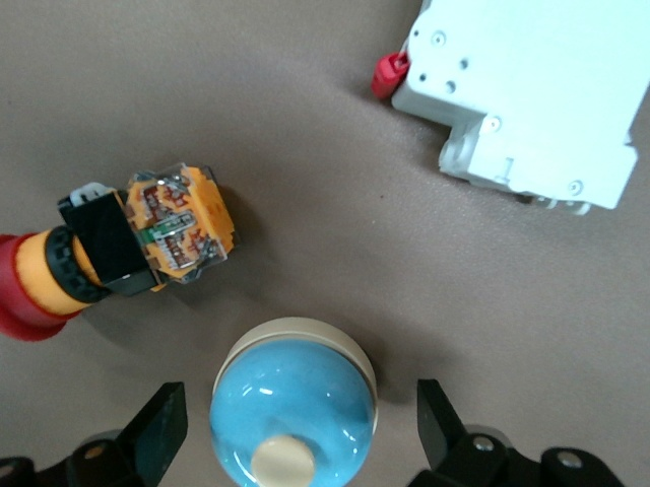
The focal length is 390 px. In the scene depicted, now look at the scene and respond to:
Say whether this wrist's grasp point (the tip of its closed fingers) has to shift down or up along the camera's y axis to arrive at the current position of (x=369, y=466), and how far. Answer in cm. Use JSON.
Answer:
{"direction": "down", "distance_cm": 3.4}

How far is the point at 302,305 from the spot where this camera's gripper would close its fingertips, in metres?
0.04

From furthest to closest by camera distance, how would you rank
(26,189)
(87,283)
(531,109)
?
1. (26,189)
2. (87,283)
3. (531,109)

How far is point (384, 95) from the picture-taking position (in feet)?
0.42

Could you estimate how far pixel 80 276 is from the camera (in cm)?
12.2

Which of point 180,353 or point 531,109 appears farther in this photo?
point 180,353

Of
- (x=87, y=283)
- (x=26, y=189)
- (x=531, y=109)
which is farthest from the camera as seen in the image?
(x=26, y=189)

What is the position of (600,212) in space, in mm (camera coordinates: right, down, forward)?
(99, -12, 141)

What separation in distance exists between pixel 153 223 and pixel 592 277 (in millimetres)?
155

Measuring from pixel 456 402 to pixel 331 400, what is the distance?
61 millimetres

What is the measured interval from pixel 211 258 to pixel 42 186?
7.9 cm

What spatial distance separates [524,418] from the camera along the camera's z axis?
158mm

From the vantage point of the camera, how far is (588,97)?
3.99 inches

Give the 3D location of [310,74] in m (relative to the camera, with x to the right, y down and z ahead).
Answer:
(-0.006, -0.059, 0.135)

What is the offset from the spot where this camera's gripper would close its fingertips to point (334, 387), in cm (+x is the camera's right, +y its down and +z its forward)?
(1.3, -1.3, -3.6)

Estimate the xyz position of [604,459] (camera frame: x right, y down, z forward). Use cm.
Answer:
(11.4, 8.8, 16.0)

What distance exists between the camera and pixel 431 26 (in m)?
0.10

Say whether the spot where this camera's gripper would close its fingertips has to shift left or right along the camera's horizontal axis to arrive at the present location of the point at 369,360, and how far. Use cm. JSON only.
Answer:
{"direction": "right", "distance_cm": 2.7}

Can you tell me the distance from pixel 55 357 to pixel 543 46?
203 millimetres

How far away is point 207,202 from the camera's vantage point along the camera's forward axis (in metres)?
0.12

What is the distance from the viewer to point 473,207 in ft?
0.47

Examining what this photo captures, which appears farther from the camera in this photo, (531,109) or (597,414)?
(597,414)

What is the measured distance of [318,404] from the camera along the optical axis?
124 mm

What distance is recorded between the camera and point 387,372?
15.6cm

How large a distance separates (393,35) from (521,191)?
69mm

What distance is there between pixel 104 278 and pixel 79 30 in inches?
3.46

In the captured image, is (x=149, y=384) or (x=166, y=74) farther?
(x=149, y=384)
